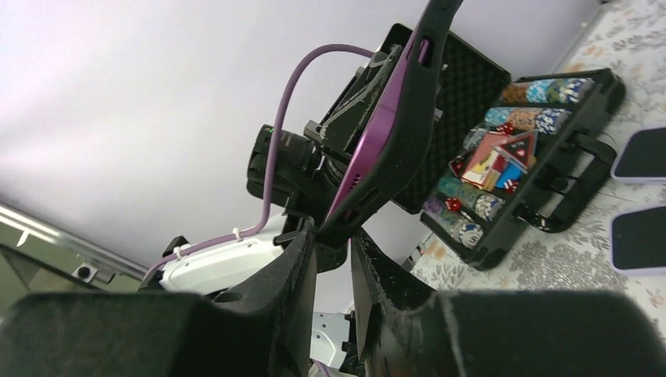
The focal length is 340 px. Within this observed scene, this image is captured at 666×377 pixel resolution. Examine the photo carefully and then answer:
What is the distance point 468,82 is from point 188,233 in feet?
2.202

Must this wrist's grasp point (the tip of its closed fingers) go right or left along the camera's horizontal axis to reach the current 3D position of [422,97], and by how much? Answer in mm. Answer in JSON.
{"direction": "right", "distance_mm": 26}

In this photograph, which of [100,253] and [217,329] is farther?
[100,253]

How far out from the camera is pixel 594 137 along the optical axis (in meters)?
0.474

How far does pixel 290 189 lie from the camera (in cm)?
32.3

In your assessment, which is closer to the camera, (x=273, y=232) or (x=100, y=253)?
(x=273, y=232)

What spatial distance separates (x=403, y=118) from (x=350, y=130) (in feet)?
0.398

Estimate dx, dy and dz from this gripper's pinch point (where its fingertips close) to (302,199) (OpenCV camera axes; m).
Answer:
(-0.032, -0.011, 0.184)

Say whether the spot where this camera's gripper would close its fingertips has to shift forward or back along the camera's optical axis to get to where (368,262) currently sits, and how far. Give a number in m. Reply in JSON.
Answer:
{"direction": "back", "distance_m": 0.049}

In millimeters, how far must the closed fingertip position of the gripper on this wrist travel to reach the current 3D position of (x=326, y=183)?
169

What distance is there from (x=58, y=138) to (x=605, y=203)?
0.933 m

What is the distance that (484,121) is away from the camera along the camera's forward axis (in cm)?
66.8

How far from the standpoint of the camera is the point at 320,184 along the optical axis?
324 mm

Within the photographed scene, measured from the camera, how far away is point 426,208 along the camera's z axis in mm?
658

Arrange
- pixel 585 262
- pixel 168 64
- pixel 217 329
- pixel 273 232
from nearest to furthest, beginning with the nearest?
pixel 217 329, pixel 273 232, pixel 585 262, pixel 168 64

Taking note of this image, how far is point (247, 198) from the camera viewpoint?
29.28 inches

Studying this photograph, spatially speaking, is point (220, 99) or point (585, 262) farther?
point (220, 99)

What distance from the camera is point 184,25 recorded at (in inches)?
24.94

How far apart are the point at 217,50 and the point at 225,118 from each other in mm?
130

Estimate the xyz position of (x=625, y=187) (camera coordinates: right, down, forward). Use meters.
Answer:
(0.352, -0.006, 0.408)

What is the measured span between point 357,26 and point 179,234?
0.582 metres

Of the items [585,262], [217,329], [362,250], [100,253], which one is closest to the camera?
[217,329]

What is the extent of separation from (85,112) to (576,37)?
0.992 m

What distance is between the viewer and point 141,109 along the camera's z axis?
670 millimetres

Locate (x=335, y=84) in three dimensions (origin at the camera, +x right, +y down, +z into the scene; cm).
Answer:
(-0.1, -22.0, 69.1)

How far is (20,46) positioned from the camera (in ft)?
2.018

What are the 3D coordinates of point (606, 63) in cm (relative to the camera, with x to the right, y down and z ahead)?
(43.4, -20.7, 53.9)
